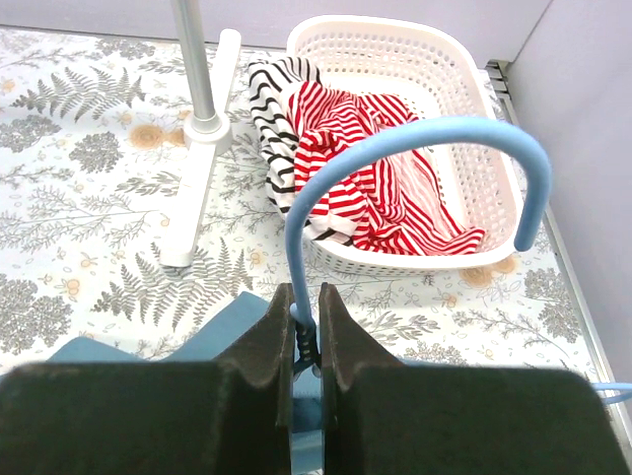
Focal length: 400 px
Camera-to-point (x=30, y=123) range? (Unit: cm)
Looks like 47.7 cm.
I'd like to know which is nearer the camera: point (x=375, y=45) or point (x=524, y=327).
Point (x=524, y=327) is in front.
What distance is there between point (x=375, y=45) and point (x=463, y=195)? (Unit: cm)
They're about 23.9 cm apart.
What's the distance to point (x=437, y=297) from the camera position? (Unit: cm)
Maybe 44.0 cm.
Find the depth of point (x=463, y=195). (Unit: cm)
The depth is 49.4 cm.
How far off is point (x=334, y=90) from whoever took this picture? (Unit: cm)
Roughly 47.7 cm from the viewpoint.
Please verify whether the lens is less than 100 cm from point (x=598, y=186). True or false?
True.
